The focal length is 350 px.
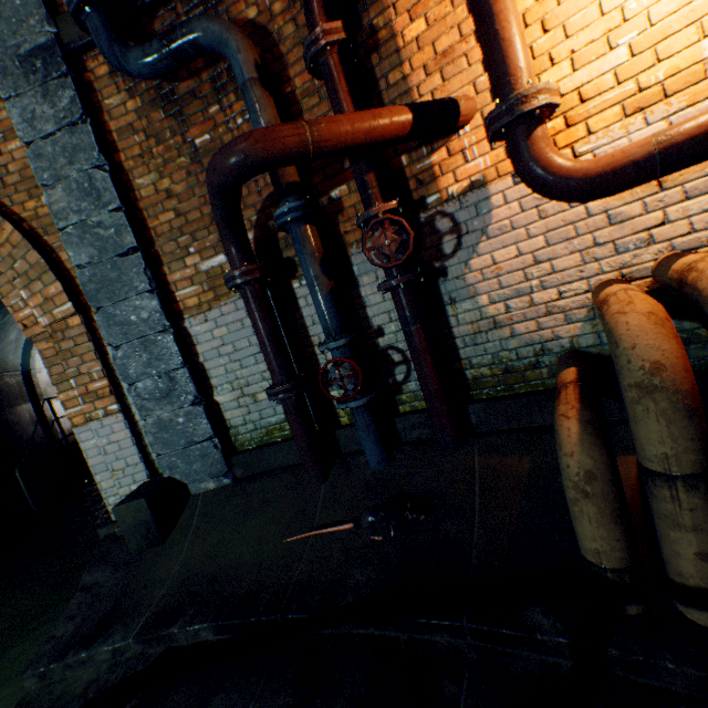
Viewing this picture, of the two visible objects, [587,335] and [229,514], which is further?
[229,514]

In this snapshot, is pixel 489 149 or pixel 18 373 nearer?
pixel 489 149

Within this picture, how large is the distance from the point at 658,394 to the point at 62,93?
15.6 ft

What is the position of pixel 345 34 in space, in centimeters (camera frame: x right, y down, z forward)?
(-5, -209, 232)

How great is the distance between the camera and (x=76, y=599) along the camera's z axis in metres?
2.95

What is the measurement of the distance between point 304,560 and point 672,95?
3.56m

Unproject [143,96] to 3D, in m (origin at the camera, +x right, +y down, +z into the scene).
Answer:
(-1.91, -2.33, 3.21)

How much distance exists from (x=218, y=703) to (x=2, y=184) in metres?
4.64

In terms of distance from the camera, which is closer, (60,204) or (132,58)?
(132,58)

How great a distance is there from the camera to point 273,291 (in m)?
3.31

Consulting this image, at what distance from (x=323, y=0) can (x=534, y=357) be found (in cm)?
284

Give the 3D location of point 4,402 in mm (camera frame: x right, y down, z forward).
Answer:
(-8750, 1206, 8875)

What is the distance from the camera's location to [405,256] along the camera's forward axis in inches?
90.0

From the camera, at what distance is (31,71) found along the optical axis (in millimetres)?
3094

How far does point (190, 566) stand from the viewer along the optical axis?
2875 mm

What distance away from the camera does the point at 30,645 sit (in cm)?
293

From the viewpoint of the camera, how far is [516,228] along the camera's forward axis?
2.46m

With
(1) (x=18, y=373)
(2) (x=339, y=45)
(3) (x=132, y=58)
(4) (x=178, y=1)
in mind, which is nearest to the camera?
(2) (x=339, y=45)

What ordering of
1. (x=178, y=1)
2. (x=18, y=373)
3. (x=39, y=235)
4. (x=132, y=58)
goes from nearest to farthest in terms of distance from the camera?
(x=132, y=58) < (x=178, y=1) < (x=39, y=235) < (x=18, y=373)

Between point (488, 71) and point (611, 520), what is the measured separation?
92.6 inches

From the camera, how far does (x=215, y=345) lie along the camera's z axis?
3.53 m

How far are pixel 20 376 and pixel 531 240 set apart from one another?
1278 cm

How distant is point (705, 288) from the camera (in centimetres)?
133
